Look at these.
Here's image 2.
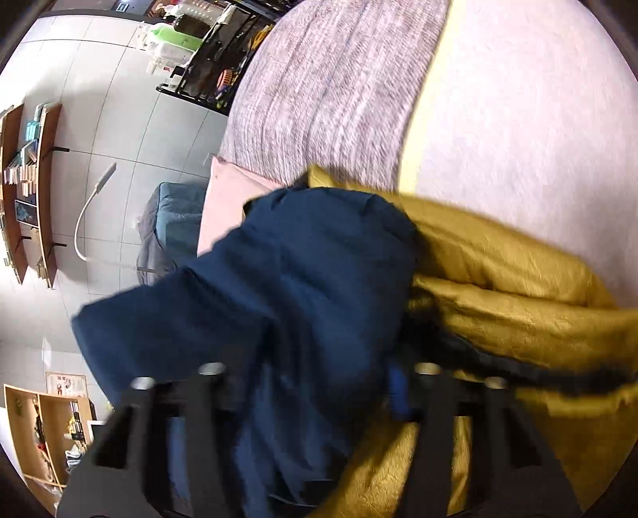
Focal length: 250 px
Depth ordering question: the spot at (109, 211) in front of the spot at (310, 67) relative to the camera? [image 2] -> No.
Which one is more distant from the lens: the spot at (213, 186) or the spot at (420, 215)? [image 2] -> spot at (213, 186)
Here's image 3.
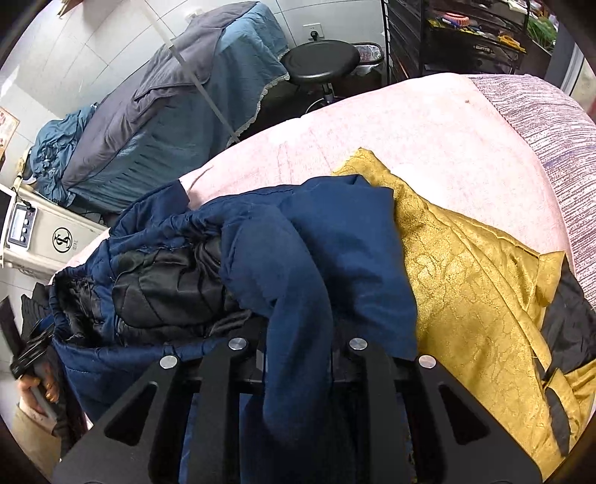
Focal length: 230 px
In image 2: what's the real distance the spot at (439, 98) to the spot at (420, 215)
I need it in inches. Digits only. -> 2.5
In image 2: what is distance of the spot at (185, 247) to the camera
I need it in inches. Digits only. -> 35.4
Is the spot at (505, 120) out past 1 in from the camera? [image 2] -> Yes.
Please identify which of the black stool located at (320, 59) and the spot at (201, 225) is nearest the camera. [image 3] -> spot at (201, 225)
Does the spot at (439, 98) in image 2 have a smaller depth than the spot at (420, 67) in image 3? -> Yes.
